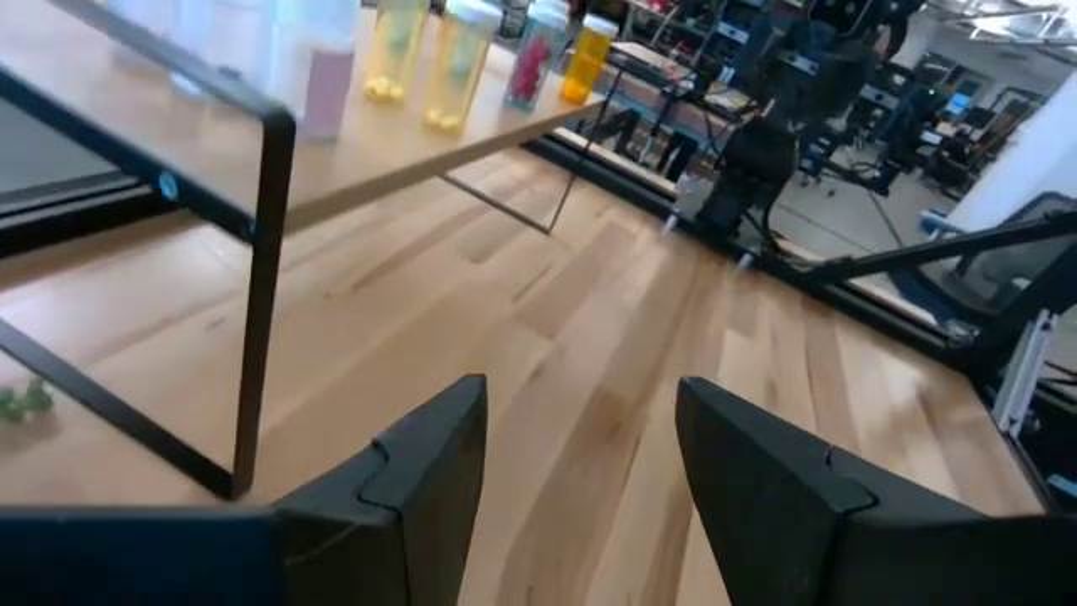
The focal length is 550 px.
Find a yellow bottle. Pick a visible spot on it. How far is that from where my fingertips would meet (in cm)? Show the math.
Where the fingertips would meet: at (592, 402), depth ≈ 11.0 cm
Yellow bottle: at (382, 91), depth ≈ 28.2 cm
Ahead = object depth − fingertip depth = 28.2 − 11.0 = 17.2 cm
Right of the fingertips ≈ -9.3 cm
Down from the fingertips ≈ -13.1 cm
Distance = √(ahead² + right² + down²) = √(17.2² + (-9.3)² + (-13.1)²) = 23.5 cm
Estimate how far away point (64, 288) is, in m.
0.294
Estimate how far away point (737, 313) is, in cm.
58.0
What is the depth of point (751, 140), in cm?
65.3
